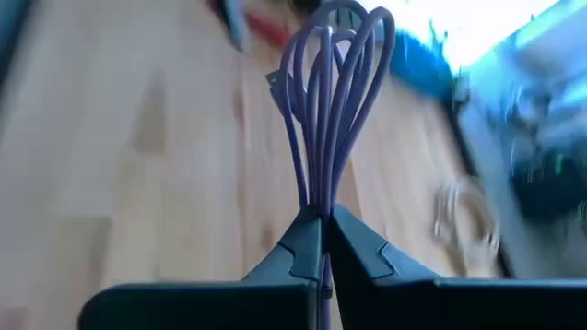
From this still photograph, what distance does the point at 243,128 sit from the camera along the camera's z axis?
386 millimetres

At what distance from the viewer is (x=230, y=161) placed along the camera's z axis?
0.358m

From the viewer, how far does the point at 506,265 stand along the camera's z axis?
1.804 ft

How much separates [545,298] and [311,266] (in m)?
0.039

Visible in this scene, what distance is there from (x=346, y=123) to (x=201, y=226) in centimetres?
24.8

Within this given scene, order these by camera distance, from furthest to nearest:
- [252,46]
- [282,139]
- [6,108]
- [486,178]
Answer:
[486,178]
[252,46]
[282,139]
[6,108]

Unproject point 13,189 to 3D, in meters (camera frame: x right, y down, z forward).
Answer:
(-0.228, 0.020, 0.245)

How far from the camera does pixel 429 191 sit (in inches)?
21.39

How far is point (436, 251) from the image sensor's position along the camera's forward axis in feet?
1.588

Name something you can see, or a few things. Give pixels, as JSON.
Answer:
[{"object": "looped purple cable", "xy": [332, 101]}]

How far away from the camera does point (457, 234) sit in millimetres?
510

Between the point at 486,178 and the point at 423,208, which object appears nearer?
the point at 423,208

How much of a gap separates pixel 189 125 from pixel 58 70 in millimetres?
133

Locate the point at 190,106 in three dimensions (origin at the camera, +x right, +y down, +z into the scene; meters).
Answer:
(-0.123, -0.070, 0.360)

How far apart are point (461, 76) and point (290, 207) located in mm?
561

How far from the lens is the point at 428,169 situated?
0.570 m

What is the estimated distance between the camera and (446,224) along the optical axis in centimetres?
51.7

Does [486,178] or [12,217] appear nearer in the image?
[12,217]
